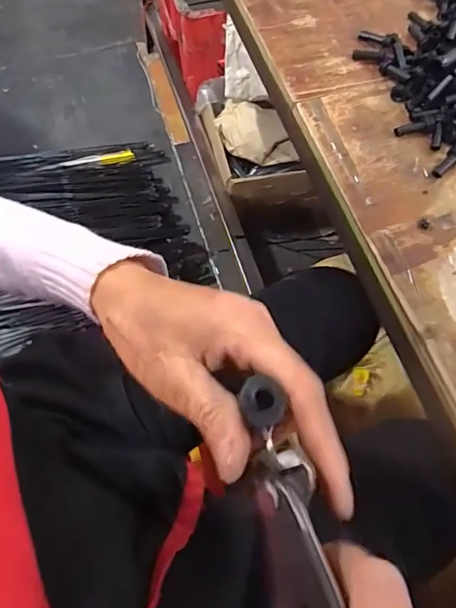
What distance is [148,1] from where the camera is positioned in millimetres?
1137

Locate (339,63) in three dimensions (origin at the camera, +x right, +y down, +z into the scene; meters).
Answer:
(0.129, -0.276, 0.473)

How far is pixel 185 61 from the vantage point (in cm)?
96.8

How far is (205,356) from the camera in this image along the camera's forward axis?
0.760ft

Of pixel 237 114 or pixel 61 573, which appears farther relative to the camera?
pixel 237 114

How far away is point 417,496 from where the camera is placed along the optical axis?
450 millimetres

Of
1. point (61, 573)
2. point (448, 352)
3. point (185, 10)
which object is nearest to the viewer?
point (448, 352)

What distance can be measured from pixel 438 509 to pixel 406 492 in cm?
2.5

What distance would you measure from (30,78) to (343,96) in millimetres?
1145

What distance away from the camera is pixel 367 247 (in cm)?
42.1

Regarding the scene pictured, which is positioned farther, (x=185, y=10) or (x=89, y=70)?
(x=89, y=70)

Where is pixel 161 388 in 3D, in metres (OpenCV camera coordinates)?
(-0.032, 0.036, 0.233)

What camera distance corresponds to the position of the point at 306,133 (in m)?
0.452

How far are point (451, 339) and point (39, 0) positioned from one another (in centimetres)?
168.3

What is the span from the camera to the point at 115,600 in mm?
445

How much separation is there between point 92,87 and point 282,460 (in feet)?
4.452

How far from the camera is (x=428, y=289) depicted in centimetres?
41.5

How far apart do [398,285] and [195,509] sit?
286 mm

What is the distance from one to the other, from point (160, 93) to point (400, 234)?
115.6 centimetres

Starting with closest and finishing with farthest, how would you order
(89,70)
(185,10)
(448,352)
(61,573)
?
(448,352) → (61,573) → (185,10) → (89,70)

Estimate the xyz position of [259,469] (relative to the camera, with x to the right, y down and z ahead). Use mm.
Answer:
(12, 59, 200)

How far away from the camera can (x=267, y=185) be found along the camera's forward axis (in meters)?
1.009
